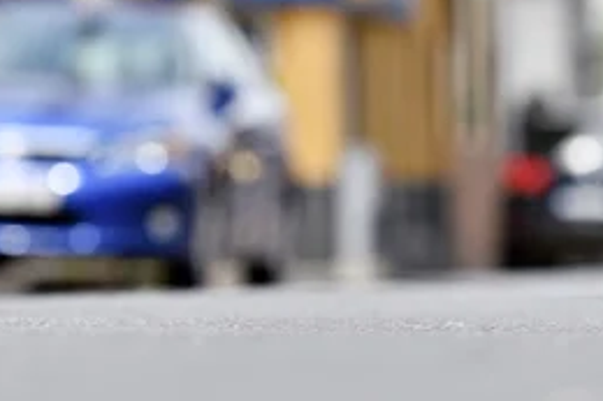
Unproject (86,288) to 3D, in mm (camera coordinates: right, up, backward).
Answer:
(-1142, -469, -22839)

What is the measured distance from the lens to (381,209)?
41.9 metres

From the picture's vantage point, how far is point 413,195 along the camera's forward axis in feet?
161

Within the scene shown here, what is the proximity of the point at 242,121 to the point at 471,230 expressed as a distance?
27.7 m

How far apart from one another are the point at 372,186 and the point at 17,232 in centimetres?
1660

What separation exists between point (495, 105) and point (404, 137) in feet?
21.9

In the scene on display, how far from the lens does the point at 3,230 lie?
816 inches

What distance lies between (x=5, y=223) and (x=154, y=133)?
3.16 feet

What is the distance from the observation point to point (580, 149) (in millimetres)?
40269

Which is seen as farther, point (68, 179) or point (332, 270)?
point (332, 270)

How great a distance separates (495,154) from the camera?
5471cm

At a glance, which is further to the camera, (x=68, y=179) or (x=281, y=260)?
(x=281, y=260)

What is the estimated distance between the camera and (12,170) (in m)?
20.8

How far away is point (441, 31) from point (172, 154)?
1221 inches

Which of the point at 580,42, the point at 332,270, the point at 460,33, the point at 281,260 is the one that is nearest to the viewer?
the point at 281,260

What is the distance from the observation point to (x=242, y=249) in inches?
918

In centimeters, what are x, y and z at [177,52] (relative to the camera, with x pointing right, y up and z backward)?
(-66, 79, -2276)

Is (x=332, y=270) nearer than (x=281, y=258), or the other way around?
(x=281, y=258)

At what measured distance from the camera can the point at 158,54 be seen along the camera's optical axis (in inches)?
895

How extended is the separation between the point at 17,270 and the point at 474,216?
3014cm

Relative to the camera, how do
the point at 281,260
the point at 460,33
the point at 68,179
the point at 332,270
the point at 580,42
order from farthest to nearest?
the point at 580,42
the point at 460,33
the point at 332,270
the point at 281,260
the point at 68,179

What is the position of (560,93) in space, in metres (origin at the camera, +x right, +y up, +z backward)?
(3.62, 1.49, -59.95)

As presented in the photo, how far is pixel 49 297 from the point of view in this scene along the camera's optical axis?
1702cm
